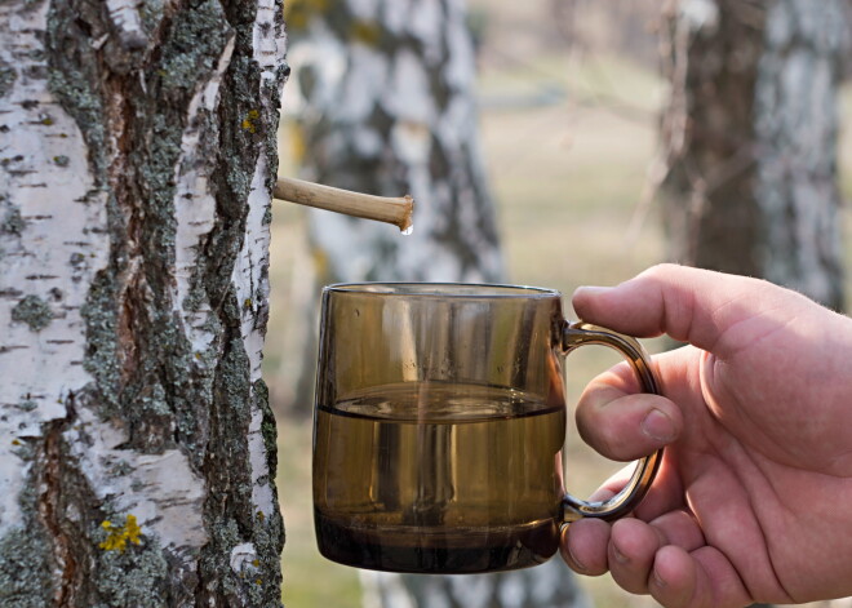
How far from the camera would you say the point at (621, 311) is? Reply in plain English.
The camera is 62.2 centimetres from the point at (621, 311).
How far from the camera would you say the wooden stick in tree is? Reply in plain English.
The camera is 55.0 centimetres from the wooden stick in tree.
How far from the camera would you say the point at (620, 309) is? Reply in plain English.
The camera is 62.2 centimetres from the point at (620, 309).
